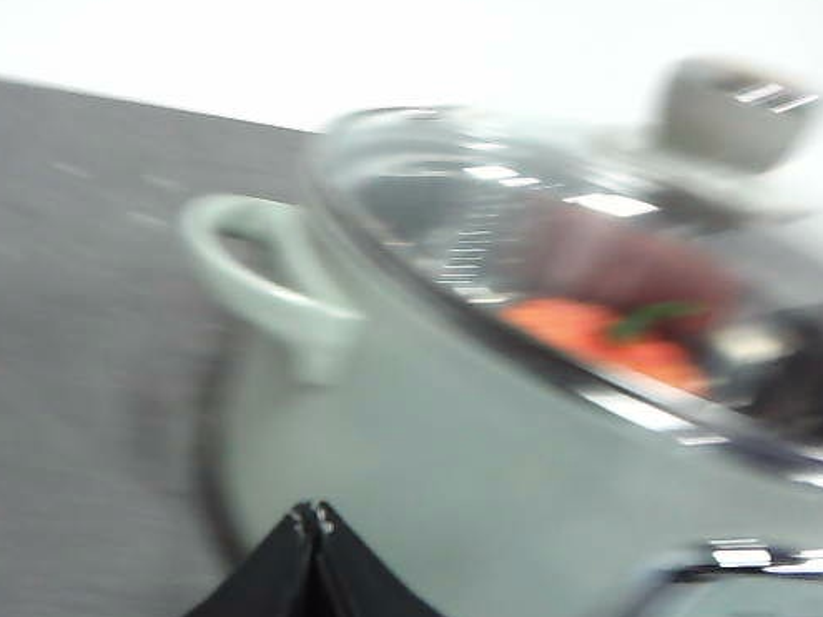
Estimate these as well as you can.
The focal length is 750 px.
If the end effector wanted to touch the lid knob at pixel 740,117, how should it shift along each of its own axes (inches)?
It's 4.8 in to the right, 2.6 in up and 4.5 in forward in the gripper's frame.
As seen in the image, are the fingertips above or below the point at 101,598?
The fingertips appear above the point at 101,598 in the image.
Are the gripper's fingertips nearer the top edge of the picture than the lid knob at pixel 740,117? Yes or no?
No.
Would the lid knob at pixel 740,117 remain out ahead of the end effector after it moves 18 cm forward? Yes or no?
no
